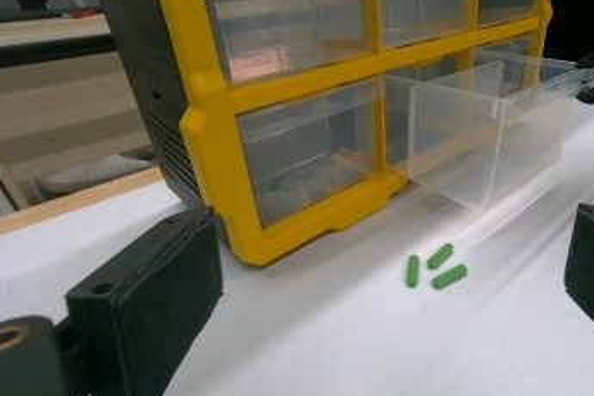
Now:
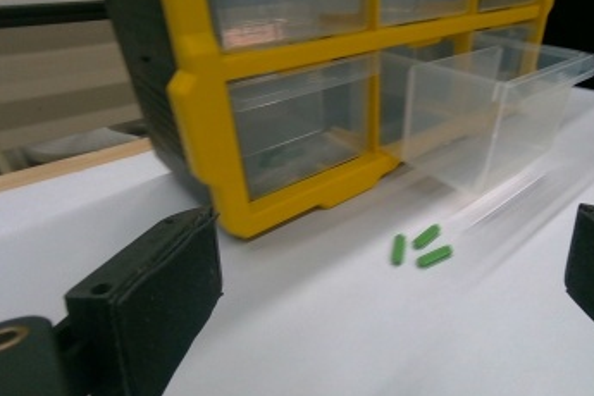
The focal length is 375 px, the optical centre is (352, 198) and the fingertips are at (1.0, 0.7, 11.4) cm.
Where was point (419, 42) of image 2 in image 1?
[421, 62]
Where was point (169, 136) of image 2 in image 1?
[181, 169]
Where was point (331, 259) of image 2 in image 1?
[346, 283]
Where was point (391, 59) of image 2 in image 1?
[395, 80]
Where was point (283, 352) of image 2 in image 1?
[300, 382]
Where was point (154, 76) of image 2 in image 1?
[165, 113]
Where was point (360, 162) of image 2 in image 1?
[370, 183]
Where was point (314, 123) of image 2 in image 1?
[321, 145]
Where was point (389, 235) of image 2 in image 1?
[403, 256]
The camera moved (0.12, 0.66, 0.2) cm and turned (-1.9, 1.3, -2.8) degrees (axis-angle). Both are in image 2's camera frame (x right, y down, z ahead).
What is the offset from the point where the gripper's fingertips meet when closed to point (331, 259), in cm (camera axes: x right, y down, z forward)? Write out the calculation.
In image 1: (346, 283)
Lens distortion: small
Corrected for the turn = (346, 283) rotated by (1.9, -1.3, 2.8) degrees = (334, 269)
Disparity in y = 269 - 259 = 10 px
Pixels from centre = 269 - 198 = 71 px
Depth = (focal length * move down - pixels from centre * move ahead) / disparity = (375 * 0.66 - 71 * 0.2) / 10 = (247.5 - 14.2) / 10 = 233.3 / 10 = 23.3 cm
Right of the camera = (x - centre x) * depth / focal length = (331 - 352) * 23.3 / 375 = -1.3 cm
Down from the camera = (y - centre y) * depth / focal length = (259 - 198) * 23.3 / 375 = 3.8 cm
Offset = (right, down, depth) - fingertips = (-1.3, 3.8, 23.3) - (1.0, 0.7, 11.4) = (-2.3, 3.1, 11.9) cm
Would closing now pinch that exact spot? no
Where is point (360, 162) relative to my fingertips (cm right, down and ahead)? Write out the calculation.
In image 1: (370, 183)
Lens distortion: small
Corrected for the turn = (370, 183) rotated by (1.9, -1.3, 2.8) degrees = (363, 171)
Disparity in y = 171 - 162 = 9 px, too small to triangulate
Estimated depth ~ 30.0 cm
Right of the camera = (x - centre x) * depth / focal length = (360 - 352) * 30.0 / 375 = 0.6 cm
Down from the camera = (y - centre y) * depth / focal length = (162 - 198) * 30.0 / 375 = -2.9 cm
Offset = (right, down, depth) - fingertips = (0.6, -2.9, 30.0) - (1.0, 0.7, 11.4) = (-0.4, -3.6, 18.6) cm
Would closing now pinch that exact spot? no
